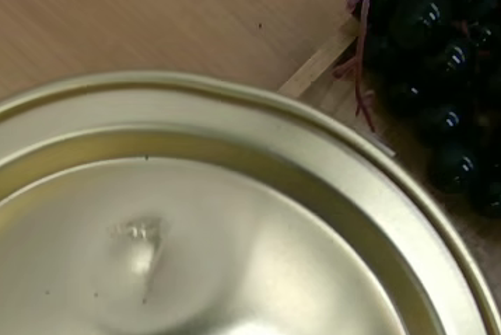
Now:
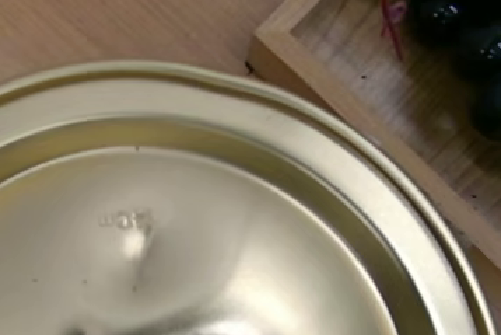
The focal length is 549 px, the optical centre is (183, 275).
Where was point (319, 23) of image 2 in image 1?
[313, 96]
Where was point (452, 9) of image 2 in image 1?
[413, 90]
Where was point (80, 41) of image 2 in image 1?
hidden
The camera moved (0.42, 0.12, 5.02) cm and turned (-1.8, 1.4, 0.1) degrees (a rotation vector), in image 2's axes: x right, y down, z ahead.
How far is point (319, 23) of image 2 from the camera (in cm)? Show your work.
Same point in image 1: (313, 96)
Lens distortion: small
Without the rotation = (313, 96) rotated by (1.8, -1.4, -0.1) degrees = (300, 78)
Parallax in y = 78 - 23 = 55 px
Pixels from centre = 78 - 275 = -197 px
Depth = (focal length * move down - pixels from centre * move ahead) / parallax = (549 * 0.12 - (-197) * 5.02) / 55 = (65.88 - (-988.94)) / 55 = 1054.82 / 55 = 19.2 cm
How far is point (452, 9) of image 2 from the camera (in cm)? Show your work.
Same point in image 1: (413, 90)
Lens distortion: small
Without the rotation = (413, 90) rotated by (1.8, -1.4, -0.1) degrees = (400, 72)
Parallax in y = 72 - 9 = 63 px
Pixels from centre = 72 - 275 = -203 px
Depth = (focal length * move down - pixels from centre * move ahead) / parallax = (549 * 0.12 - (-203) * 5.02) / 63 = (65.88 - (-1019.06)) / 63 = 1084.94 / 63 = 17.2 cm
